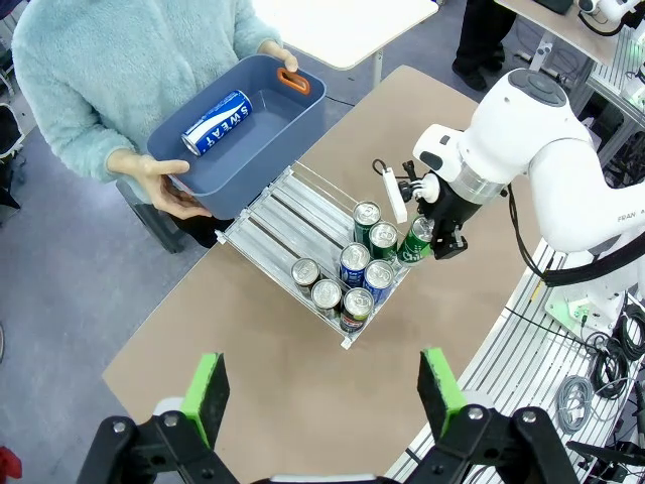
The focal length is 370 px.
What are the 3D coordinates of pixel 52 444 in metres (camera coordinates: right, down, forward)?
(-1.473, 1.084, 1.343)

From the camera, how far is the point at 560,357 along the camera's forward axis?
2.576 ft

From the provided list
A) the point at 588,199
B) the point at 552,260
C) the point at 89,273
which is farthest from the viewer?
the point at 89,273

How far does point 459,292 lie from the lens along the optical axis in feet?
2.41

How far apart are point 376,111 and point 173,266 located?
131.7 cm

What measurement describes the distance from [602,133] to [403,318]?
74.86 inches

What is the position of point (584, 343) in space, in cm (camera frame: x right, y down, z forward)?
(69.5, 26.5, 77.0)

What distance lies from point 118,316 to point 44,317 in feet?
1.84

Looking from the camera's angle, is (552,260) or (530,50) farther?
(530,50)

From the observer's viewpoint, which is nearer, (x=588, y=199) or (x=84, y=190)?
(x=588, y=199)

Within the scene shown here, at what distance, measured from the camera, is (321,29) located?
1.10 m

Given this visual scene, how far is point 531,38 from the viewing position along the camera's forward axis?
93.96 inches

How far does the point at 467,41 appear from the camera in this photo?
1.91 m

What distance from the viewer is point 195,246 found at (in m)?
1.79

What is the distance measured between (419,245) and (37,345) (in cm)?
213.6

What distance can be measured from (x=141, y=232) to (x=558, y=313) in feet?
6.36

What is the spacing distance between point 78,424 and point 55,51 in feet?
5.92

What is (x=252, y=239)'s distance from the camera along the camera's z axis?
79.9cm

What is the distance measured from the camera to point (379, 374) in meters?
0.68

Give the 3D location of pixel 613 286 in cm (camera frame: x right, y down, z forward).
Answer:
(68.8, 10.1, 66.4)

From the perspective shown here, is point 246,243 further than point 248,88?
Yes

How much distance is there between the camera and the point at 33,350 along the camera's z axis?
61.10 inches

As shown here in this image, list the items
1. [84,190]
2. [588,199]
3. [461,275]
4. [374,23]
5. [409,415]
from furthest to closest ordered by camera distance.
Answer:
[84,190] → [374,23] → [461,275] → [409,415] → [588,199]
